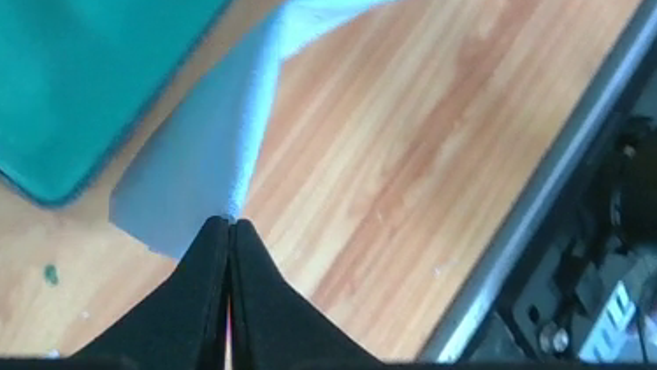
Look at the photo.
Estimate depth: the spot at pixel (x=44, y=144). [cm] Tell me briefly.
The depth of the spot at pixel (x=44, y=144) is 18.4 cm.
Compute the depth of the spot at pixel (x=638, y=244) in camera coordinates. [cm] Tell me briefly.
The camera is separated from the spot at pixel (x=638, y=244) by 38.0 cm.
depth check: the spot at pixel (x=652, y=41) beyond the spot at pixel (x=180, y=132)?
yep
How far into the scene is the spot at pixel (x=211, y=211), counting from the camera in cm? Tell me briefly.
Seen from the camera, the spot at pixel (x=211, y=211) lies at a depth of 15.1 cm.
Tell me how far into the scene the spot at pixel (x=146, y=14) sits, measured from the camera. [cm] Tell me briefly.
The range from the camera to the spot at pixel (x=146, y=14) is 20.0 cm.
